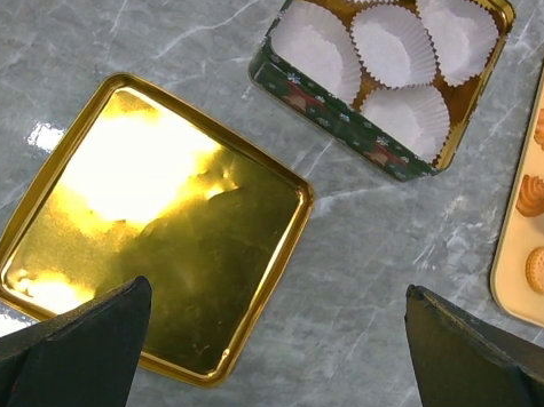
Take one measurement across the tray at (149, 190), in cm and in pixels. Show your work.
Real size ≈ 18.2 cm
Opposite edges: (39, 172), (270, 294)
Size in pixels = sqrt((270 - 39)^2 + (294 - 172)^2) = 261 px
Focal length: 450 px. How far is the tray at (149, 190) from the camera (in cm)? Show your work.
Depth = focal length * real size / size in pixels = 450 * 18.2 / 261 = 31.4 cm
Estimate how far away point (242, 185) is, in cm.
34.7
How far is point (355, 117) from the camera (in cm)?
32.8
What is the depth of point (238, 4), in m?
0.352
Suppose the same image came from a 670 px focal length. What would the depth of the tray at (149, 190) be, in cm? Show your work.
Depth = focal length * real size / size in pixels = 670 * 18.2 / 261 = 46.7 cm
